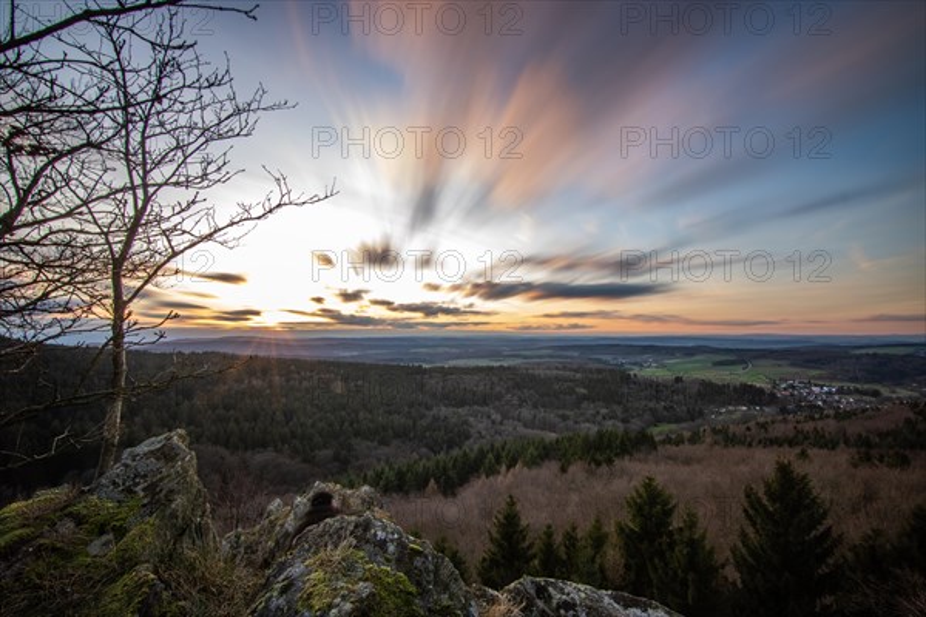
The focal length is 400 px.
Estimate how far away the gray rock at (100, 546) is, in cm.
447.3
